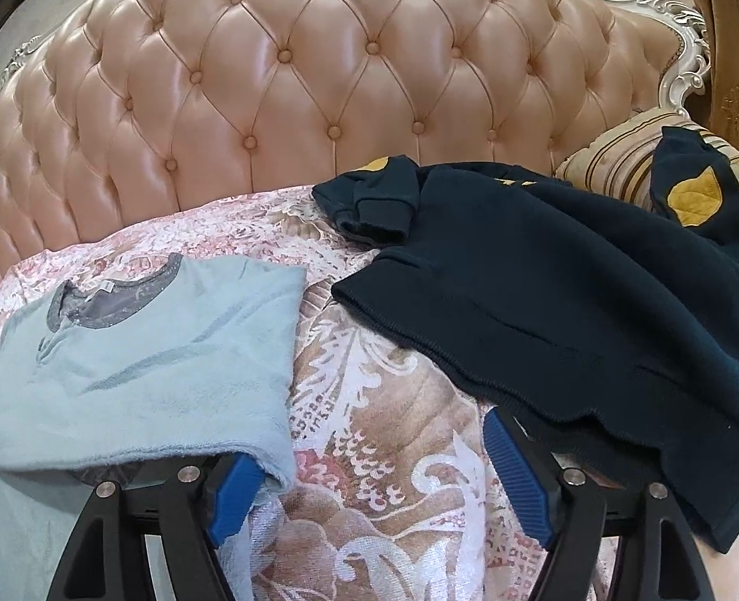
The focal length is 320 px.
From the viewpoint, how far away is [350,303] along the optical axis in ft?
0.658

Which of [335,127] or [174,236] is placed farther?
[335,127]

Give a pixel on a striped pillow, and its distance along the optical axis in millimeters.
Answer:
(623, 166), 343 millimeters

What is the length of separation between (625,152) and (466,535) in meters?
0.546

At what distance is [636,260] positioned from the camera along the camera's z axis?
183mm

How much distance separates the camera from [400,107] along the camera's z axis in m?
0.471

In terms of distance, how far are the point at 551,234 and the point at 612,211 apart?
6.5cm

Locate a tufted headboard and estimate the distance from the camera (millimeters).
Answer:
(303, 93), 437 millimeters

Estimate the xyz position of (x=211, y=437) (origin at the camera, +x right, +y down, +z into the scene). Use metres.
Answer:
(-0.060, 0.051, 0.103)

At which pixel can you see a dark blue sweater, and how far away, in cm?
(570, 318), 19.0 cm

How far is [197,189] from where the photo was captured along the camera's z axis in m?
0.489

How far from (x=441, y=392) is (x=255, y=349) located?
102 mm

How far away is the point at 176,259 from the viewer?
0.249 meters

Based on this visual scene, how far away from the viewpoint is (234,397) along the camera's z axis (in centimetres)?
12.8

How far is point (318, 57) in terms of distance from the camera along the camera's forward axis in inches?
15.93

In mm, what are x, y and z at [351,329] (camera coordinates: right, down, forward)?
(-11, 17, 195)

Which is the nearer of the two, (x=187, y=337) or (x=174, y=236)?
(x=187, y=337)

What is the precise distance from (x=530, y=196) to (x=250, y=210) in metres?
0.319

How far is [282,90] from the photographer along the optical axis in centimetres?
42.8

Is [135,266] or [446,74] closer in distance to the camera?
[135,266]
